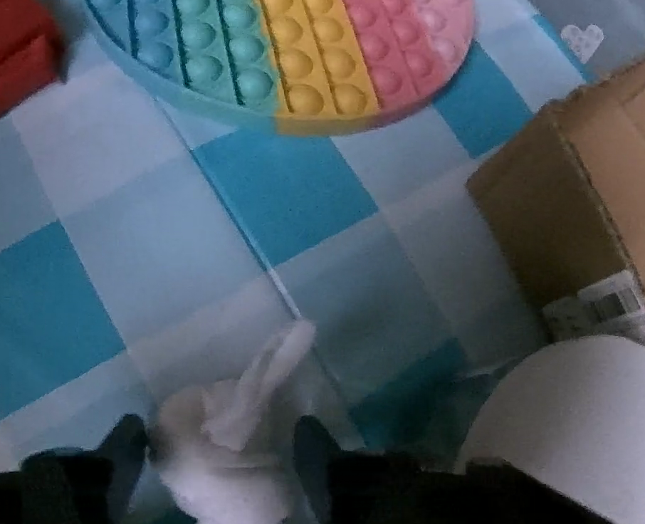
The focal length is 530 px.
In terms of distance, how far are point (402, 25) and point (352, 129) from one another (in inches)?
2.50

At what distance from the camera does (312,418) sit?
0.436 ft

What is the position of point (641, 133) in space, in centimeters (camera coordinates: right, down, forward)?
(17.8, -7.1, 24.6)

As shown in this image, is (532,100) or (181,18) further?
(532,100)

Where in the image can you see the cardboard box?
(605, 194)

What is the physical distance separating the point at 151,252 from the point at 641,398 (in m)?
0.17

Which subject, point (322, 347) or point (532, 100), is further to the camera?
point (532, 100)

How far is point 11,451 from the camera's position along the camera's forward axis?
14.8cm

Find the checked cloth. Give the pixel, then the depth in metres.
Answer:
(57,265), 0.170 metres

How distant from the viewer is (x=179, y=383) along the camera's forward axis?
0.556ft

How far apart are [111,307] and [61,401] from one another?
0.122ft

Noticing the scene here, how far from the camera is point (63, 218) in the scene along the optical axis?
0.17 meters

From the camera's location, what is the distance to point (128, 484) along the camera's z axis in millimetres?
107

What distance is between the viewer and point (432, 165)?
21.9 centimetres

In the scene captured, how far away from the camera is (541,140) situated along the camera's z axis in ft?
0.53

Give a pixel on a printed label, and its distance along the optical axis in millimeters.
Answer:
(601,308), 169 millimeters

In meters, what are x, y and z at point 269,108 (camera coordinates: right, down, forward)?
(-0.019, -0.059, 0.197)

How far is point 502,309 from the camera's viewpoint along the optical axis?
0.680 feet

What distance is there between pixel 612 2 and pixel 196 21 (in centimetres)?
54.6

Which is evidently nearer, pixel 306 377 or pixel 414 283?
pixel 306 377
